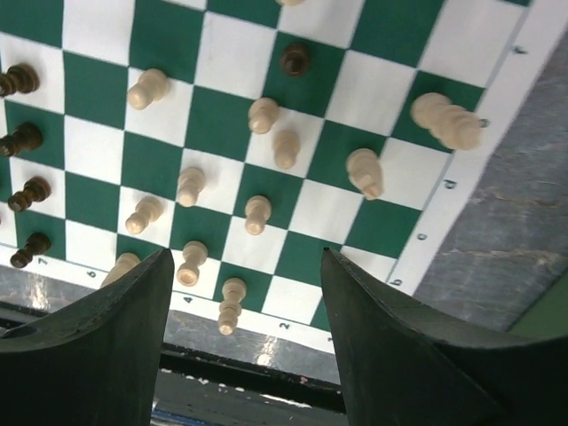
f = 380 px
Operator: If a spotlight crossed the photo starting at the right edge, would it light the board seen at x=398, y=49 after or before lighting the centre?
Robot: before
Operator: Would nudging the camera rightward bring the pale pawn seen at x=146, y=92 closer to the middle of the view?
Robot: no
